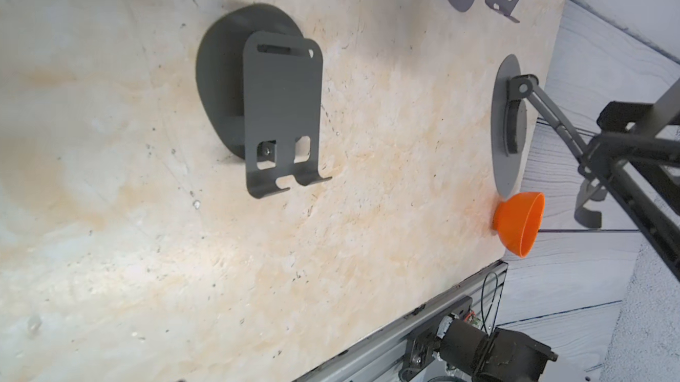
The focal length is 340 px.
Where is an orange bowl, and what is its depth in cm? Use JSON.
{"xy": [519, 212], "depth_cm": 57.7}
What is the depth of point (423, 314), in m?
0.478
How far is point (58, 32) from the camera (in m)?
0.137
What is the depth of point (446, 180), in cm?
43.3
